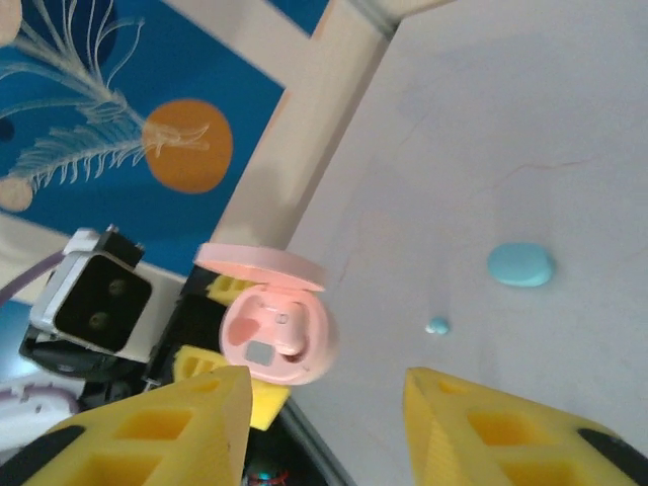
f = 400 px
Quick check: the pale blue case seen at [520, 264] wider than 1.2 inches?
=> Yes
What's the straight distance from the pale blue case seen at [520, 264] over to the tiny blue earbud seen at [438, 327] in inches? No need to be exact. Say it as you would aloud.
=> Four inches
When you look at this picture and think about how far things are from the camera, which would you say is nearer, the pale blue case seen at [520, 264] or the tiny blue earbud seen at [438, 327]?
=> The pale blue case
